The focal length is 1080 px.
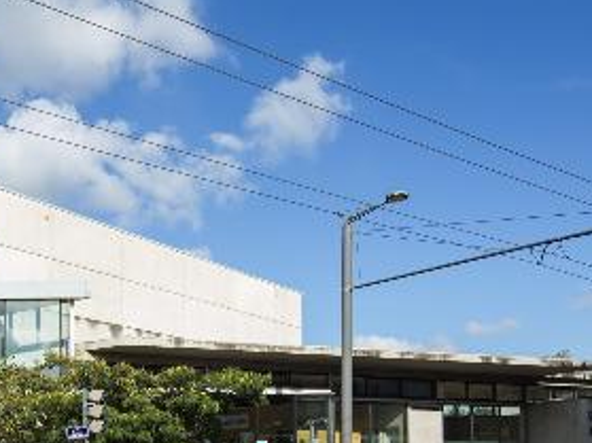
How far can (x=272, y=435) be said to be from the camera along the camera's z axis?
32.2 metres

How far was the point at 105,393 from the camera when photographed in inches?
963

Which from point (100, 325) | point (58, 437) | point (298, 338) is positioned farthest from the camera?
point (298, 338)

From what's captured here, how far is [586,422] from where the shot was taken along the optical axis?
39825mm

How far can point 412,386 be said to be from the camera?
37.0 meters

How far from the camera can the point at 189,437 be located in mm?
26694

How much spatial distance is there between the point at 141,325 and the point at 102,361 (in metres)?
20.0

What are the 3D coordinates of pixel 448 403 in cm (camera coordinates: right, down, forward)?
(504, 618, 3763)

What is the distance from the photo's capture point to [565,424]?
39.8 metres

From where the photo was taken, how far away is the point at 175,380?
26.2 meters

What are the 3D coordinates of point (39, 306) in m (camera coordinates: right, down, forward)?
(-6.75, 2.26, 27.90)

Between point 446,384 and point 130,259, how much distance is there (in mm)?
15523

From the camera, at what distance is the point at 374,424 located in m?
34.8

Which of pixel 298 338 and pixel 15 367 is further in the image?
pixel 298 338

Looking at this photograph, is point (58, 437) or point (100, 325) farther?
point (100, 325)

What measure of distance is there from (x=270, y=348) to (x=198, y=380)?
4.08 metres

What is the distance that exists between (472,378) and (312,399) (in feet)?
25.4

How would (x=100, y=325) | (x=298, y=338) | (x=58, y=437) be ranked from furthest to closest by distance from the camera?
(x=298, y=338) > (x=100, y=325) > (x=58, y=437)

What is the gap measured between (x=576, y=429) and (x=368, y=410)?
9.06m

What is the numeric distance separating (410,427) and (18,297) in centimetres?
1421

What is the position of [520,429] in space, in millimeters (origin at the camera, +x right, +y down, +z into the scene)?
(7916, 7483, 40339)

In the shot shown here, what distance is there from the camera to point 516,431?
4009 centimetres
